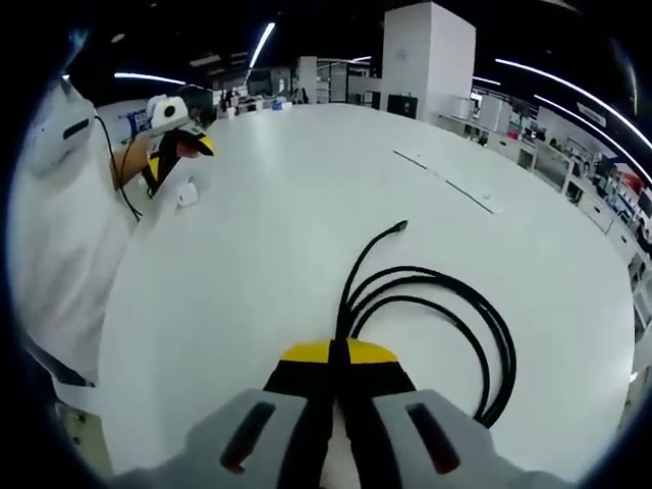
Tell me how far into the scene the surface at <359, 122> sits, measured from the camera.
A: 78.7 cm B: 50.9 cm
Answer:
A
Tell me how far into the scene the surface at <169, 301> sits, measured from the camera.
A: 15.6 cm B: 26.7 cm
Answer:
A
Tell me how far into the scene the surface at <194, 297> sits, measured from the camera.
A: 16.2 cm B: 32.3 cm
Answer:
A
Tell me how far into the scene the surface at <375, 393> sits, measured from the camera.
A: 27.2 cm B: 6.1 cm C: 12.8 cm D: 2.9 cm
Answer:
B
